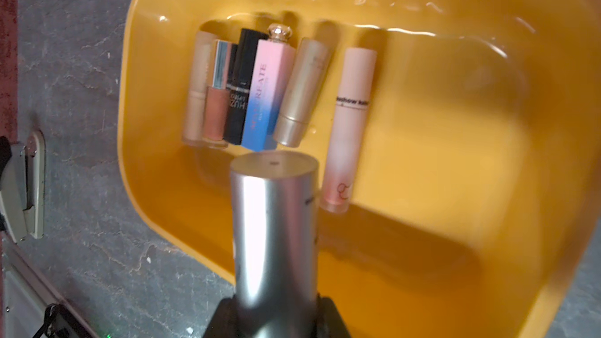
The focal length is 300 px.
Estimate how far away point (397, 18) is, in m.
0.164
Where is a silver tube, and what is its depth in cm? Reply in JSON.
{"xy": [272, 179], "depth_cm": 6.9}
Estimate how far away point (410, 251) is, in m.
0.179
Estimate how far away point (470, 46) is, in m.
0.153
